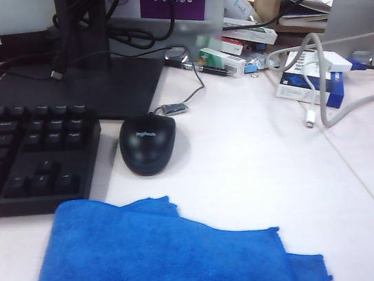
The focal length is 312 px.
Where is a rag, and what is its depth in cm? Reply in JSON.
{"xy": [180, 256], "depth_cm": 21.9}
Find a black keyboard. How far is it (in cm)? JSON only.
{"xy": [31, 155], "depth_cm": 29.9}
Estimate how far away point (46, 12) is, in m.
0.542
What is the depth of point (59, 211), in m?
0.243
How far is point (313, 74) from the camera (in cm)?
51.7
